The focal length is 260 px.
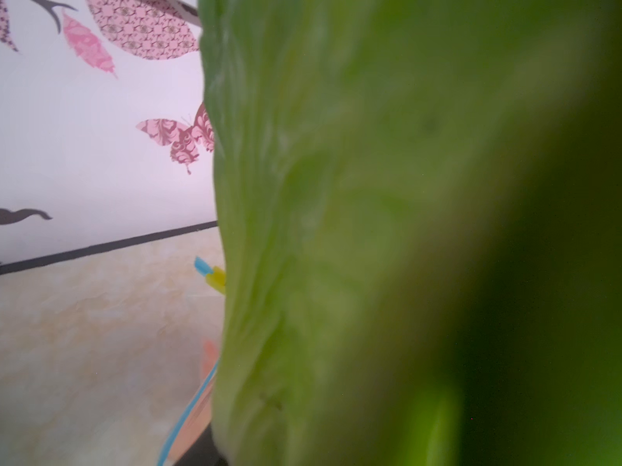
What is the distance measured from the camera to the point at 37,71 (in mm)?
360

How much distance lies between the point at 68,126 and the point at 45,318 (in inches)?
10.17

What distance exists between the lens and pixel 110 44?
39.0 cm

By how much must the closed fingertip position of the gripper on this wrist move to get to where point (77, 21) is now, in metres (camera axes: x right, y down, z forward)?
(-0.312, -0.306, 0.259)

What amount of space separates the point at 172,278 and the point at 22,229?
21.9cm

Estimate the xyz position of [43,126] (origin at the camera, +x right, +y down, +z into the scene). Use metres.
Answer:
(-0.378, -0.142, 0.397)

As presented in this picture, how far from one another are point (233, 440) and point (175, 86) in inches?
22.06

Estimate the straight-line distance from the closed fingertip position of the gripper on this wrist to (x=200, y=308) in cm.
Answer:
44.1

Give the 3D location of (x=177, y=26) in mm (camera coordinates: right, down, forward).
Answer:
(-215, -314, 428)

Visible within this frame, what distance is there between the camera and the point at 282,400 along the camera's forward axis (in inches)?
1.84

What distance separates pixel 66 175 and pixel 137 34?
23.6cm

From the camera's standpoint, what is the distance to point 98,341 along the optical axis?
38.9 cm

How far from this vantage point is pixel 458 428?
0.043m

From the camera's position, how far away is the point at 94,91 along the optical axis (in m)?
0.411

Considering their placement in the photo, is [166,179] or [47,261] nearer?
[47,261]

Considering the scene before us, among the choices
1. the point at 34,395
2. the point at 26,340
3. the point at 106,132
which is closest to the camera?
the point at 34,395

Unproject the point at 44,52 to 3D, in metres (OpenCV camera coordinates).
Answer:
(-0.341, -0.218, 0.354)

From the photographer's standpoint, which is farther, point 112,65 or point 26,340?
point 112,65

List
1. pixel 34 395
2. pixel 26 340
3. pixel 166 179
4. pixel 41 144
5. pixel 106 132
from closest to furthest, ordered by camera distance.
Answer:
pixel 34 395, pixel 26 340, pixel 41 144, pixel 106 132, pixel 166 179

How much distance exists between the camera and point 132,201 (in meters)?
0.544

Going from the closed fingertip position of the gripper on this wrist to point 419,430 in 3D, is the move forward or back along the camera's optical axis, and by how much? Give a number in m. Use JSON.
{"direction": "back", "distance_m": 0.053}

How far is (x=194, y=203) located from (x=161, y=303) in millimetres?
258

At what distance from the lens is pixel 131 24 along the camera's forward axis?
0.390 metres

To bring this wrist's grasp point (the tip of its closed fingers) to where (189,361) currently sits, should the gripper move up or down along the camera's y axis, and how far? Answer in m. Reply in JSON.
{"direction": "down", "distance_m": 0.129}

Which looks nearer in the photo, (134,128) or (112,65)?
(112,65)

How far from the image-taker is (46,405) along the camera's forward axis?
0.324 meters

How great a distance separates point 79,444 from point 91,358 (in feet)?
0.309
